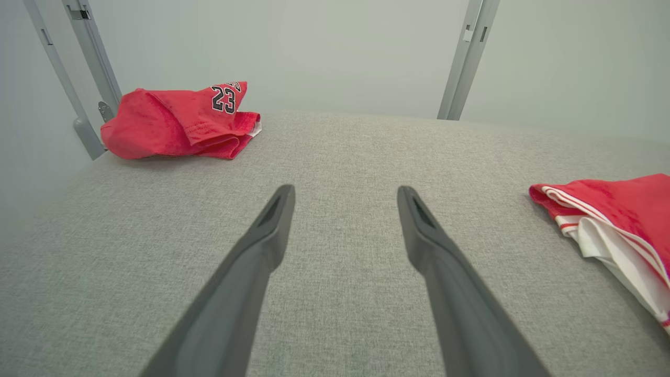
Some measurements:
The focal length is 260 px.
is the camera less than 44 cm away from point (494, 201)
yes
is the camera less than 17 cm away from point (256, 232)
yes
is the camera less than 200 cm away from point (312, 23)
yes
is the camera less than 30 cm away from point (178, 66)
no
